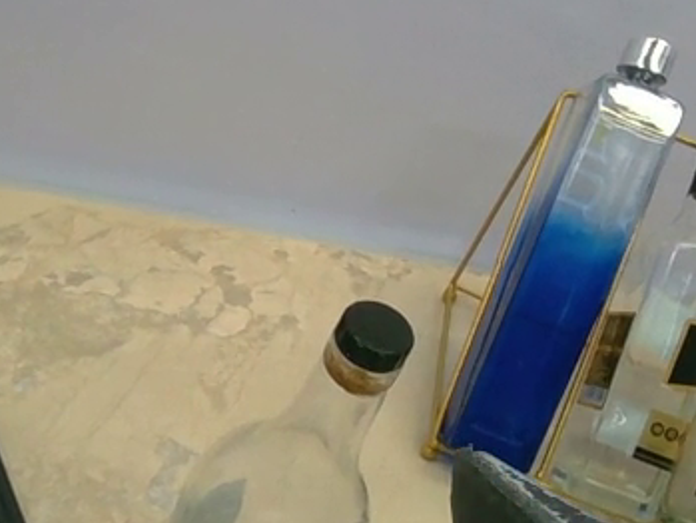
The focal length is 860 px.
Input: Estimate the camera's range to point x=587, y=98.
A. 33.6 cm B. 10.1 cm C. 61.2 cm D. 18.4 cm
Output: C.
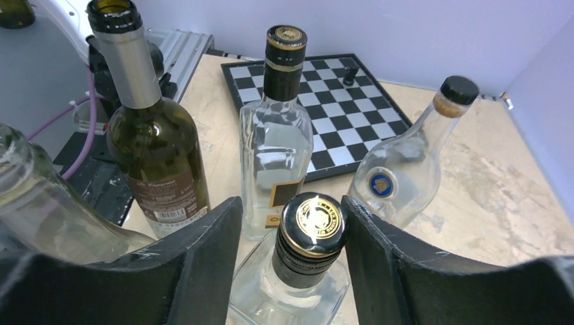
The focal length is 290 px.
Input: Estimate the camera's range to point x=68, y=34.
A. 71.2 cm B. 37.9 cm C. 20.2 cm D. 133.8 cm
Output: B.
